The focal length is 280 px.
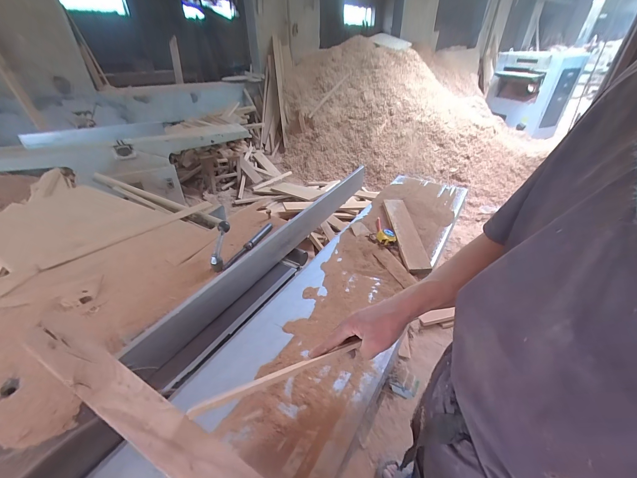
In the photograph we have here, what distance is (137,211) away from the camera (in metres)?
1.051

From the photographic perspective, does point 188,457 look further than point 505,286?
Yes

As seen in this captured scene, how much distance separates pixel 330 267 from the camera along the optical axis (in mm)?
801

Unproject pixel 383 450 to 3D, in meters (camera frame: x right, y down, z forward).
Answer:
(0.261, 0.850, 1.123)

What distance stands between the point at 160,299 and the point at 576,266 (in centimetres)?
68.0

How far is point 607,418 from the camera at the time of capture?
0.172 m

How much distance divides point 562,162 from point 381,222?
70.5cm

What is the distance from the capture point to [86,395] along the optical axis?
37.7 centimetres

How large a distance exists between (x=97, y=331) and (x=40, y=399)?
0.143 metres

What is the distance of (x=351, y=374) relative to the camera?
539mm

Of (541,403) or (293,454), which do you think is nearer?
(541,403)

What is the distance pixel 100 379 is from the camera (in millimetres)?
389

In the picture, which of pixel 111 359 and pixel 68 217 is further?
pixel 68 217

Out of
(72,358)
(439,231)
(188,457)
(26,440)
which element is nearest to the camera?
(188,457)

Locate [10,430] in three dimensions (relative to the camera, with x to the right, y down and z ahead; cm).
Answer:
(-50.1, 31.2, 45.6)

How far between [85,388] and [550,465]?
1.709 feet

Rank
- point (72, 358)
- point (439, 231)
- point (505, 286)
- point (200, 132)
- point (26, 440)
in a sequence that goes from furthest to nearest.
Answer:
point (200, 132) → point (439, 231) → point (26, 440) → point (72, 358) → point (505, 286)

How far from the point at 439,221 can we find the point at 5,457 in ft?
3.713

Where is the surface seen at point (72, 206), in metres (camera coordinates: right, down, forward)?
(-1.064, -0.140, 1.214)

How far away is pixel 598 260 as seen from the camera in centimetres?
18.6

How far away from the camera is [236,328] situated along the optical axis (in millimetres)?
627

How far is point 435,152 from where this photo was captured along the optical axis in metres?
2.659

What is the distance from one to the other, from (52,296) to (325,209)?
2.591ft
